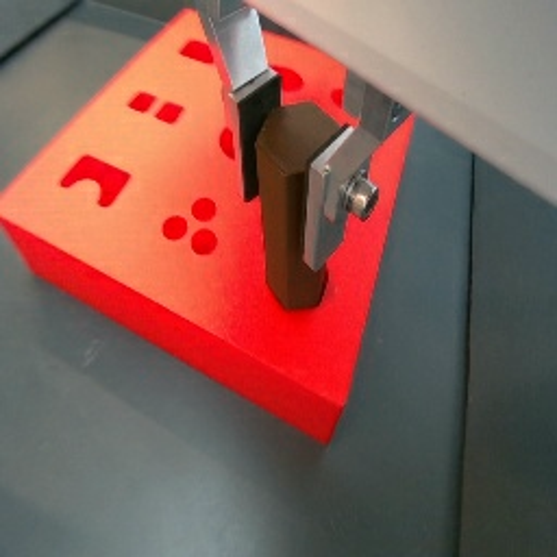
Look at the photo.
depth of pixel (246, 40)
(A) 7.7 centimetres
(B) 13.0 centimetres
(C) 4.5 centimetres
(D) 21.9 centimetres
B
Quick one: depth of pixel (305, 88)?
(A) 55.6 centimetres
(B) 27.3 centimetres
B
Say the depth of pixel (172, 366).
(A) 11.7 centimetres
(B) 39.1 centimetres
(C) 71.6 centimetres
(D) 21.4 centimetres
D
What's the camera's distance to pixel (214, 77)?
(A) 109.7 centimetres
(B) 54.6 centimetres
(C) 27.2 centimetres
C
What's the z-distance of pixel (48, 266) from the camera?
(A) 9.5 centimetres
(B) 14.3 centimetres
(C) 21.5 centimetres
C
